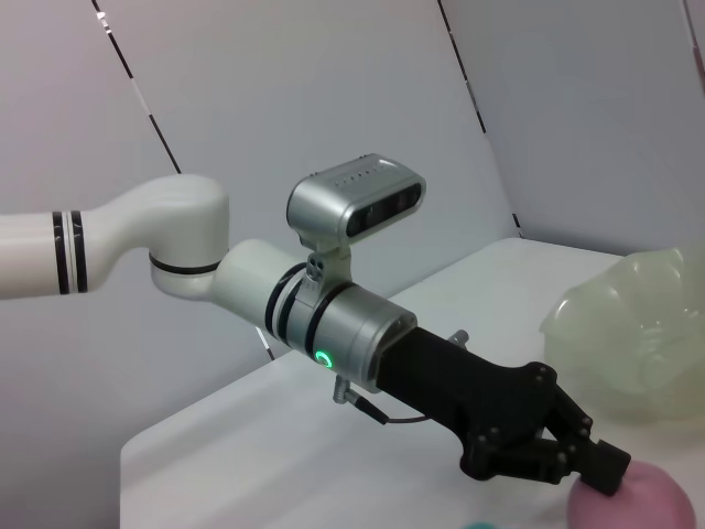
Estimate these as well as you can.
Work out how far point <247, 193> is from the camera's viewpoint. (Unit: inches) Number only.
33.4
How far back from the lens is the peach seen at <640, 508> (inches)? Number only.
13.8
depth of point <402, 265>
(Unit: inches) Number only.
36.9
How much farther from the viewer is point <3, 436> than point <507, 416> (inches)? Number only.
17.2
Estimate depth: point <286, 20>. (Unit: inches) Number only.
32.5
Determine whether point <606, 66> is positioned at a distance of less than 10 in from the camera. Reply YES or NO.
NO
Let me know the depth of point <599, 252>. (Unit: inches) Number only.
31.3
